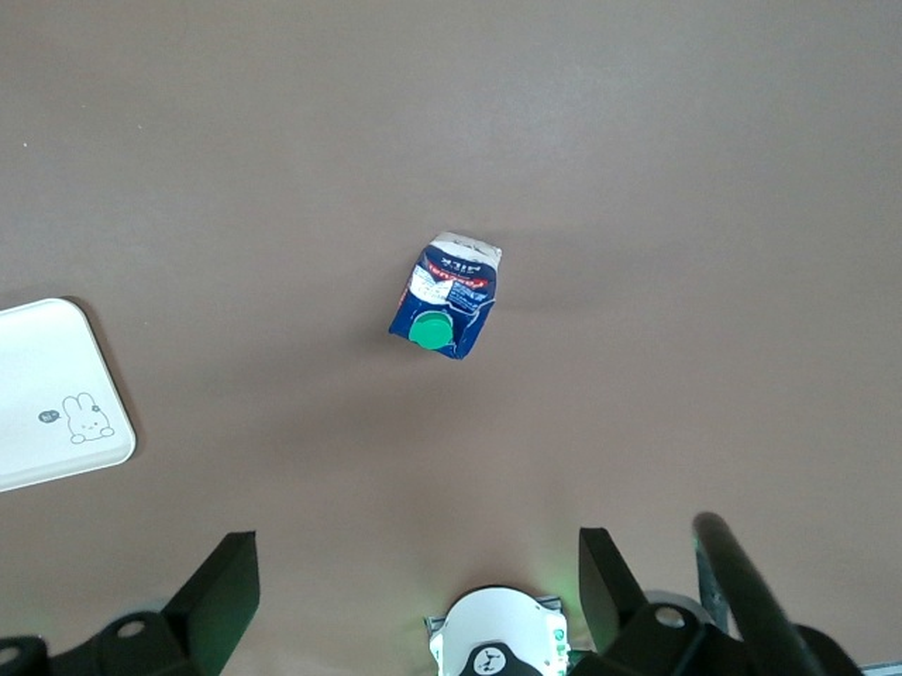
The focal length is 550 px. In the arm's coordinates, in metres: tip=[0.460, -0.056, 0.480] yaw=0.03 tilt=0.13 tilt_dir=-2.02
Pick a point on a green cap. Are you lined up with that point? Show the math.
Green cap: at (430, 331)
Where the gripper would land: (459, 329)
Offset right in the image ≈ -0.024 m
Offset up in the image ≈ 0.000 m
Image right, in the arm's axes = (cos(yaw), sin(yaw)) = (cos(0.03), sin(0.03)) = (1.000, 0.030)
Image up, in the arm's axes = (-sin(yaw), cos(yaw)) = (-0.030, 1.000)
Move = offset right · image right + offset up · image up = -0.024 · (1.000, 0.030) + 0.000 · (-0.030, 1.000) = (-0.024, -0.001) m
Target = tip + move = (0.460, -0.056) + (-0.024, -0.001) = (0.436, -0.057) m
Length of the move = √((-0.024)² + (-0.001)²) = 0.024 m
Lined up (within 0.02 m)? 0.024 ≥ 0.02, so no
